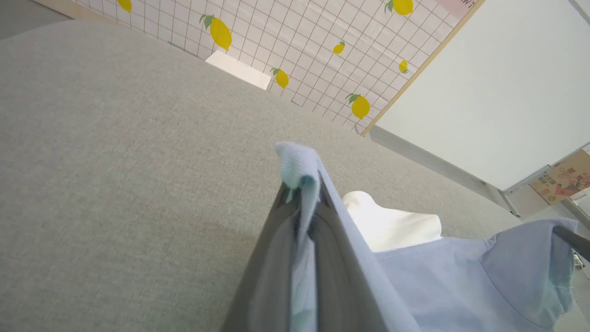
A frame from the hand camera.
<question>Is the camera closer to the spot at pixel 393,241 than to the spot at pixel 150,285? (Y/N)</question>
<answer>N</answer>
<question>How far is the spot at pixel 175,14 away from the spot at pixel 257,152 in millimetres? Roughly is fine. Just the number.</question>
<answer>760</answer>
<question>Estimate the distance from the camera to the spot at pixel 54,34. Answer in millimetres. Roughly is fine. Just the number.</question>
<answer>262</answer>
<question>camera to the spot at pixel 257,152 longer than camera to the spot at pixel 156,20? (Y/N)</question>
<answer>N</answer>
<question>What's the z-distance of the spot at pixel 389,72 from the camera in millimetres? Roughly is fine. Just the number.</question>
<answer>799</answer>
